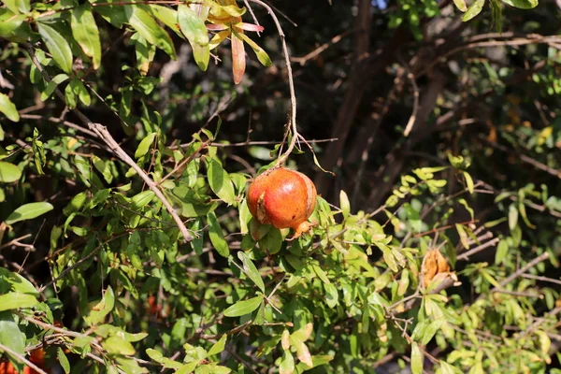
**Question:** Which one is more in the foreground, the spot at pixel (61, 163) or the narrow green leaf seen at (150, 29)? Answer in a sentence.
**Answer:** Comparing how far the spot at pixel (61, 163) and the narrow green leaf seen at (150, 29) are from the camera, the nearer is the narrow green leaf seen at (150, 29).

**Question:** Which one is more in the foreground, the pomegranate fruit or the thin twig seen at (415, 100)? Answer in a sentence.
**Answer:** Comparing how far the pomegranate fruit and the thin twig seen at (415, 100) are from the camera, the nearer is the pomegranate fruit.

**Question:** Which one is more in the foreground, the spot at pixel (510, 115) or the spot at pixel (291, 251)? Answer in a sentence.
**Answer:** Comparing how far the spot at pixel (510, 115) and the spot at pixel (291, 251) are from the camera, the nearer is the spot at pixel (291, 251).

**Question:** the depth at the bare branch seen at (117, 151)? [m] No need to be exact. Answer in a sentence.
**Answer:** In camera coordinates, the bare branch seen at (117, 151) has a depth of 1.1m.

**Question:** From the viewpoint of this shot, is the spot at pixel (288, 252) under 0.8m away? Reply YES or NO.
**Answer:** NO

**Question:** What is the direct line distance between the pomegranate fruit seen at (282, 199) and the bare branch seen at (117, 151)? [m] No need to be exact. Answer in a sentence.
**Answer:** Measured in 3D, the distance from the pomegranate fruit seen at (282, 199) to the bare branch seen at (117, 151) is 0.2m.

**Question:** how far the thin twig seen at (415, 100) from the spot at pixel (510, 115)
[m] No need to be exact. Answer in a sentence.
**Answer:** The spot at pixel (510, 115) lies at a distance from the thin twig seen at (415, 100) of about 0.4m.

